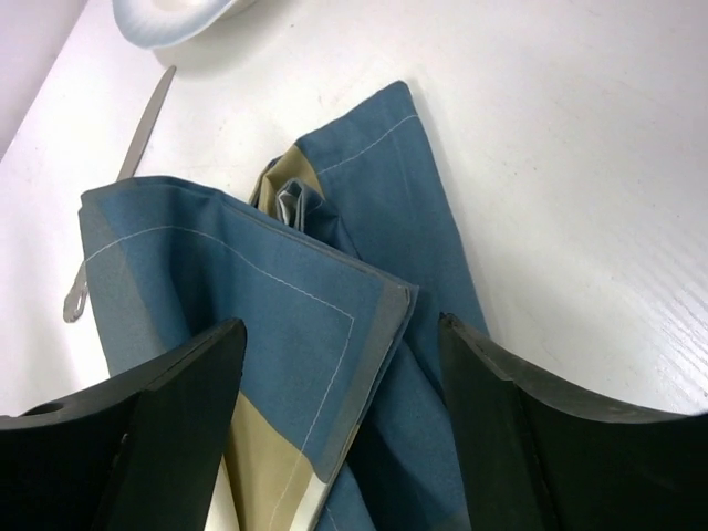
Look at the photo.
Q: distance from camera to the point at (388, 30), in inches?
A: 9.2
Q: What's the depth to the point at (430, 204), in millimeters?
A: 202
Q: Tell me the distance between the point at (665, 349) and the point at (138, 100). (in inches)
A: 15.8
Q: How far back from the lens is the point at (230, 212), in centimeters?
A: 21.3
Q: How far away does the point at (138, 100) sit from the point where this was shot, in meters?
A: 0.366
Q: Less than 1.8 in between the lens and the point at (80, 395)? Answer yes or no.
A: no
